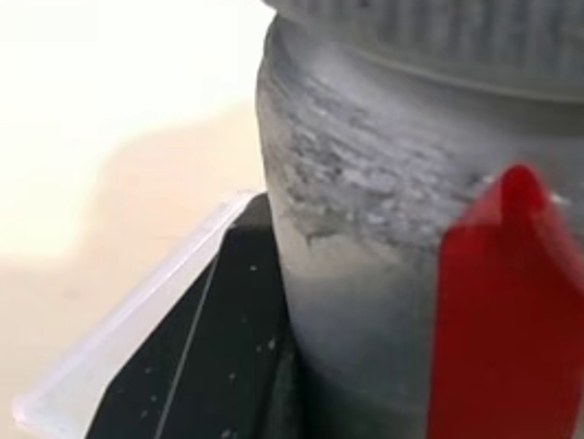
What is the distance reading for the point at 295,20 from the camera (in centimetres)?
5.6

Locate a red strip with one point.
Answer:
[501, 433]

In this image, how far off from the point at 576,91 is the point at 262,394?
0.031 meters

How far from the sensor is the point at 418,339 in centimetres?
5.8

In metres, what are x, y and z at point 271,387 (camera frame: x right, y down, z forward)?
(-0.001, 0.012, 0.064)

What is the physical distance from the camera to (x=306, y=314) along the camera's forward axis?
0.065 m

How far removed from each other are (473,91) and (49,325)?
28.2 cm

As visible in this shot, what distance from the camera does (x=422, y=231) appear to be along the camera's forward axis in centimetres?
5.5

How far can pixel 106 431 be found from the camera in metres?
0.065

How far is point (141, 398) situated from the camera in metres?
0.066

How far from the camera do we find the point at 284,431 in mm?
66

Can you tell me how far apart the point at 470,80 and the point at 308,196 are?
0.049ft

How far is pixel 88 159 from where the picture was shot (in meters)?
0.401

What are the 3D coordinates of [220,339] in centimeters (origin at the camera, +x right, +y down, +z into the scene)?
(-0.5, 0.9, 6.9)
